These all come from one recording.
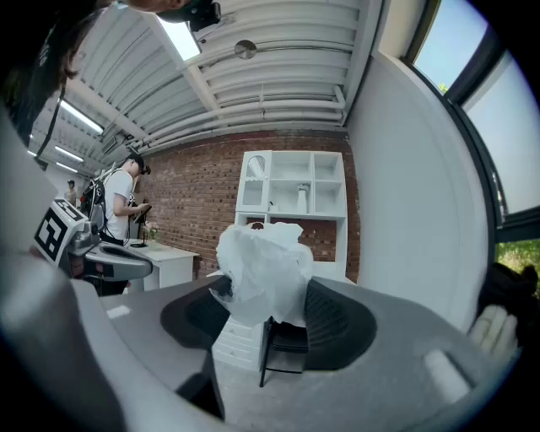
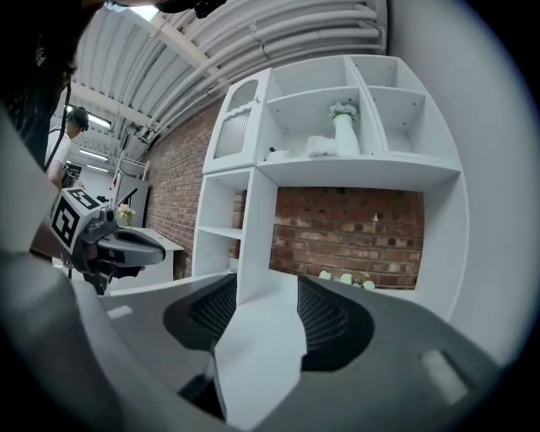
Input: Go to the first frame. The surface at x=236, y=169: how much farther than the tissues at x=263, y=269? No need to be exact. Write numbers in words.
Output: one hundred fifty-three centimetres
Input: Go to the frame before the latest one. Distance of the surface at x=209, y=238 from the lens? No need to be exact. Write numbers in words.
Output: one hundred fifty centimetres
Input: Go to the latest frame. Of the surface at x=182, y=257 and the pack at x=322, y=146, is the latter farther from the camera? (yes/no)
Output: no
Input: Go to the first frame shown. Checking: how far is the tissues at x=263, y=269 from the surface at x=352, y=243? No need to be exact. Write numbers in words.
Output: one hundred fifty-one centimetres
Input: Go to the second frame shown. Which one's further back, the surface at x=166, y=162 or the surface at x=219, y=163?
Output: the surface at x=166, y=162
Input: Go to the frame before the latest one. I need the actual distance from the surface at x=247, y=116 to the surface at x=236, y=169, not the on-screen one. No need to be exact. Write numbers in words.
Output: seventy-four centimetres
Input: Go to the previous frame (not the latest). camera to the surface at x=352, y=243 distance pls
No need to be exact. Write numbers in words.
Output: one hundred twenty-three centimetres
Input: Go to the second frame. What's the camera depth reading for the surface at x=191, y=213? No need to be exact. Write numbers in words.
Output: one hundred seven centimetres
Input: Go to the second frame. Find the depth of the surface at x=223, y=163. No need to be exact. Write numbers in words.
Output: forty-nine centimetres
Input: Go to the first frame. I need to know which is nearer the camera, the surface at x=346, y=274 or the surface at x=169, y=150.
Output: the surface at x=346, y=274
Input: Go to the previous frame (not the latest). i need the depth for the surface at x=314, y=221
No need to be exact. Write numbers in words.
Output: one hundred thirty-four centimetres
